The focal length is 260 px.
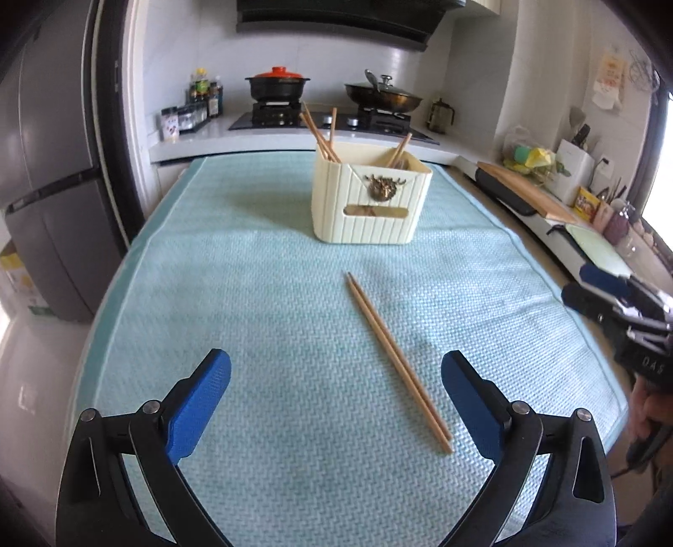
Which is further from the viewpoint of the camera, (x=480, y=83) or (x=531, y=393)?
(x=480, y=83)

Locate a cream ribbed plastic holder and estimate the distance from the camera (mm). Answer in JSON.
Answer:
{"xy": [370, 202], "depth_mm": 343}

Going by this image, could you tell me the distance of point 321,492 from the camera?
15.3 centimetres

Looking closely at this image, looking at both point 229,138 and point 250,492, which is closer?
point 250,492

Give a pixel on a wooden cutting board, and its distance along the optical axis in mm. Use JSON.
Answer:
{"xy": [530, 191], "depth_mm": 559}

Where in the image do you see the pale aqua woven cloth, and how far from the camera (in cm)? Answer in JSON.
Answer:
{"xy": [260, 261], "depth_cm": 34.5}

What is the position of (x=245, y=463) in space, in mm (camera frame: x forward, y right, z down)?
(163, -73, 150)

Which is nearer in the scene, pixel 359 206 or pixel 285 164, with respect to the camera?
pixel 359 206

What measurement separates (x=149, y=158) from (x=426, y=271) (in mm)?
814

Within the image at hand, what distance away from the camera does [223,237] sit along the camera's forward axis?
0.360 m

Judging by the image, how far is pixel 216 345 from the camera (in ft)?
0.794

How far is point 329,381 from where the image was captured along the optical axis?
0.231 m

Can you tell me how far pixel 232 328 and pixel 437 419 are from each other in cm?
22.7

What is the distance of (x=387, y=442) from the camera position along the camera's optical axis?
19.0cm

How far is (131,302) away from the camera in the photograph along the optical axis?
0.852ft

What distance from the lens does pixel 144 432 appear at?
0.051 metres

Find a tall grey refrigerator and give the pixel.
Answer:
[46, 168]

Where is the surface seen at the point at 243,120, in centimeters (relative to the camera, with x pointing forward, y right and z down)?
(78.5, -33.4, -57.7)

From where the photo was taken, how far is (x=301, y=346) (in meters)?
0.256

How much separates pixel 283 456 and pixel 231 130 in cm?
84.9

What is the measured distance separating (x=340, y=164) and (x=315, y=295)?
0.539 feet
